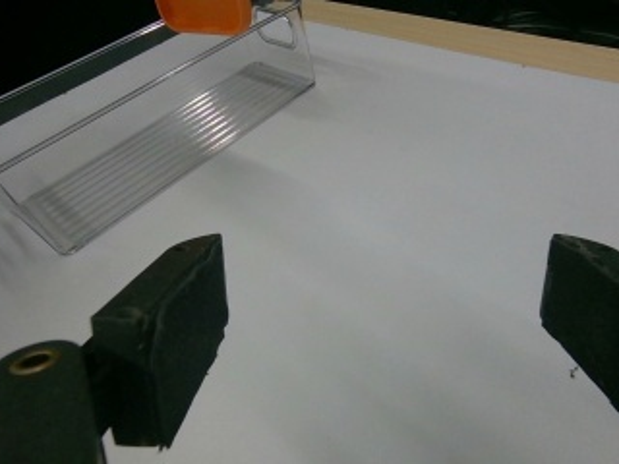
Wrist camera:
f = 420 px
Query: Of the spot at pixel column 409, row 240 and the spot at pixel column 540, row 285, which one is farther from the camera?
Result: the spot at pixel column 409, row 240
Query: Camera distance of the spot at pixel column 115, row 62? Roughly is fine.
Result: 14 inches
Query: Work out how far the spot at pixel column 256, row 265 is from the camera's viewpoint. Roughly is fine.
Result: 10 inches
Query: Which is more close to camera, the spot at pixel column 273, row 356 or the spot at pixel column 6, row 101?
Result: the spot at pixel column 273, row 356
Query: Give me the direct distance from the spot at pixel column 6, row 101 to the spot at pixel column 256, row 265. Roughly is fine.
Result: 9 inches
